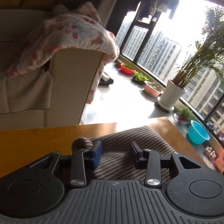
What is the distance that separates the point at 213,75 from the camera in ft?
4.748

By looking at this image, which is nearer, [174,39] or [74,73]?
[74,73]

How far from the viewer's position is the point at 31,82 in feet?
1.511

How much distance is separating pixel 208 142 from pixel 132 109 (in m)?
1.283

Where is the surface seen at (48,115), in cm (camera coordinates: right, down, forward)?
(-33.0, 1.6, 61.4)

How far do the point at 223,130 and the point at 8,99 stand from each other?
7.879 feet

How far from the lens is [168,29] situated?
1981 millimetres

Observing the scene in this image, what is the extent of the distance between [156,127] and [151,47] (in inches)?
102.79

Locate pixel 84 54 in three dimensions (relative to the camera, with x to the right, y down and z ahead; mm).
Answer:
(-121, -248, 509)

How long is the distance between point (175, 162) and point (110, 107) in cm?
128.4

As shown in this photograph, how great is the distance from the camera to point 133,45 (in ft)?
9.284

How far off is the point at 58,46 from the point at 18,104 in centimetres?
31.5

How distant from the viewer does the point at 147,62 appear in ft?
8.464

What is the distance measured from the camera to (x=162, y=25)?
2.062 m

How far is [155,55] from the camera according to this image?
2.390 m

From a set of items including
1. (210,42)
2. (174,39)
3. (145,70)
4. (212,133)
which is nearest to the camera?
(210,42)

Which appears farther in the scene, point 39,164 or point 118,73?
point 118,73

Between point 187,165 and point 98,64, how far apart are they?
0.596 meters

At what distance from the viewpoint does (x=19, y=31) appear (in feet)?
2.181

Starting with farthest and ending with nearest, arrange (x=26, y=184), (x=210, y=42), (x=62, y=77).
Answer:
(x=210, y=42) → (x=62, y=77) → (x=26, y=184)

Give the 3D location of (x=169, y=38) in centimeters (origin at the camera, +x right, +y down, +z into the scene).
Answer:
(110.3, -143.6, 202.3)

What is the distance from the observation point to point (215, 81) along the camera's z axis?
1.431 metres
